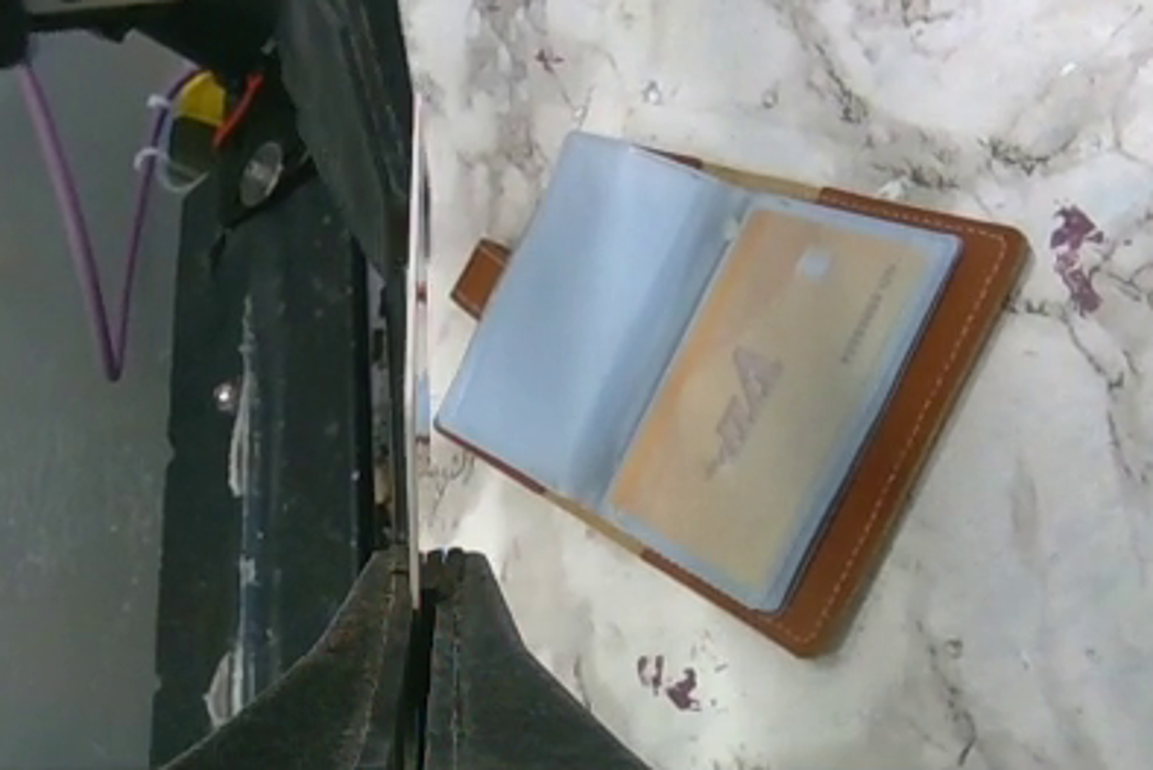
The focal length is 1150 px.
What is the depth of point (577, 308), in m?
0.326
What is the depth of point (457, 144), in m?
0.416
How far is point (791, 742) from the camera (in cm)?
25.6
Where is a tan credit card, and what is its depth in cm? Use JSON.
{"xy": [785, 364], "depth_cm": 27.4}
